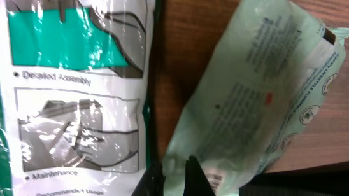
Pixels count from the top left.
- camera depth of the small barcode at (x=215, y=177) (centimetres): 12.6
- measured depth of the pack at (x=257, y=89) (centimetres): 12.0
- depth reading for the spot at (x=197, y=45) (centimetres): 10.7
